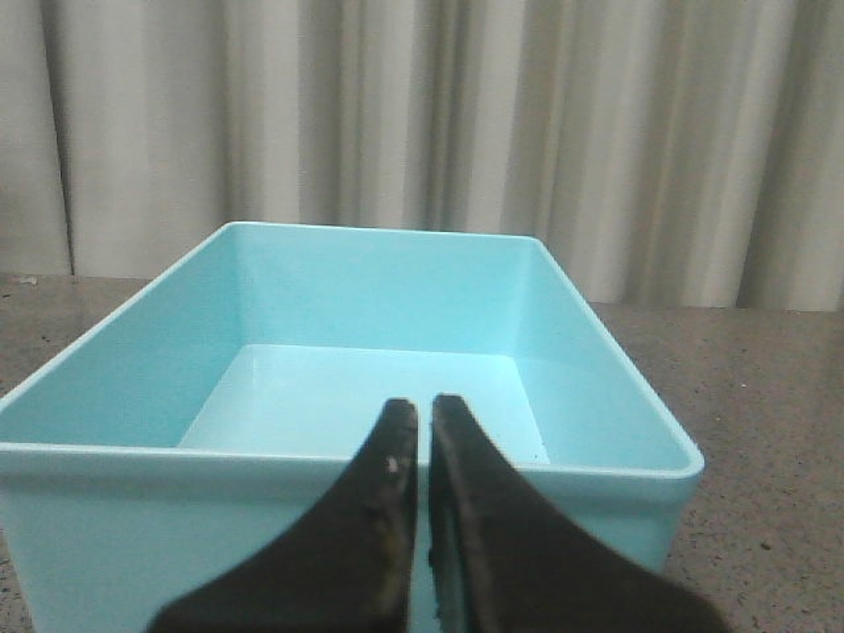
Tell me which way, left or right, the TCP should go for the light turquoise-blue box located at 189,427. Tell me briefly.
Easy: left.
How far forward, along the gripper's axis, is the light turquoise-blue box located at 189,427 from the tips of the jaws? Tell me briefly.
I'd say 249 mm.
